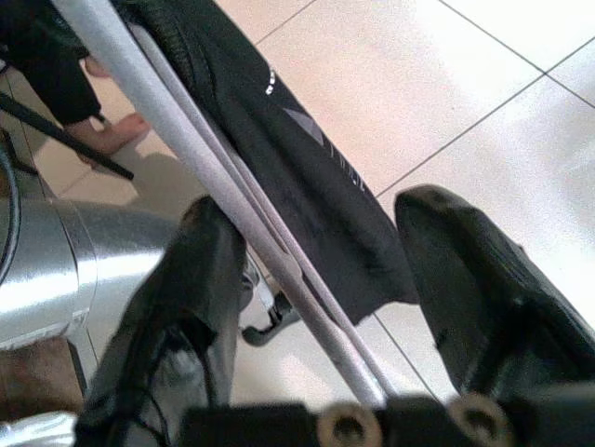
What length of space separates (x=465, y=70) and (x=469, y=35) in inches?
3.29

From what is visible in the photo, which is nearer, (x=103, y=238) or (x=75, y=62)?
(x=103, y=238)

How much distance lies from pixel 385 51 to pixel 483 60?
19.7 centimetres

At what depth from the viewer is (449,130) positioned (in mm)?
702

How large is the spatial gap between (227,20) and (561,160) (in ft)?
2.20

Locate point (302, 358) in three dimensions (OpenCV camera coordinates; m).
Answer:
(0.007, 0.262, 0.696)

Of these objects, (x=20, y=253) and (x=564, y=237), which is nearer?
(x=20, y=253)

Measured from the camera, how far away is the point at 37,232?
0.22m

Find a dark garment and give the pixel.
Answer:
[279, 158]

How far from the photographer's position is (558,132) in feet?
2.08

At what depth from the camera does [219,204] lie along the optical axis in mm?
81

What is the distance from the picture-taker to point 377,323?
0.67 m

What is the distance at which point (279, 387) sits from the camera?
0.69m

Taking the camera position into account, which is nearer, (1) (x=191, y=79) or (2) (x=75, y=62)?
(1) (x=191, y=79)

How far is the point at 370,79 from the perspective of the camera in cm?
79.3

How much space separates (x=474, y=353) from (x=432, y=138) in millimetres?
699

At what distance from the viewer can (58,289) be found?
0.727ft

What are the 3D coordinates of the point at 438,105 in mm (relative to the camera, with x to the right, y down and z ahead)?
(270, -217, 725)
